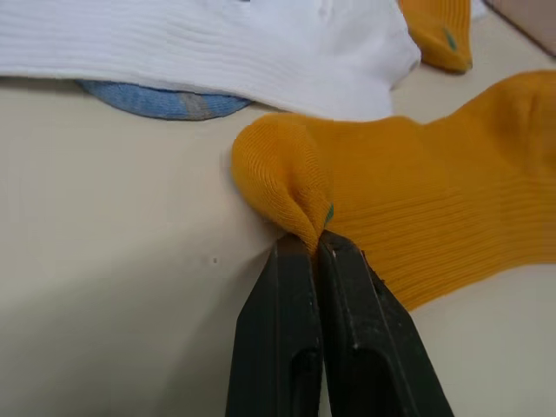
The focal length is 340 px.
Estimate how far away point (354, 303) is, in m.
0.06
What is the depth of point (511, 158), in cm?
15.8
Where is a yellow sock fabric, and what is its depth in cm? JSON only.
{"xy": [446, 200], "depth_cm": 12.7}
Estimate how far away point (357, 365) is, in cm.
5.8
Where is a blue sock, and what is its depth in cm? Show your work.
Position in the image: (140, 100)
Opposite edges: (93, 94), (235, 111)
Size in pixels = √((235 − 93)² + (111 − 94)²) = 143 px
Actual size ≈ 4.7 cm
Depth = focal length × actual size ÷ size in pixels = 340 × 4.7 ÷ 143 = 11.2 cm
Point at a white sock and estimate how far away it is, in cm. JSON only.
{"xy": [325, 58], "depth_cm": 16.6}
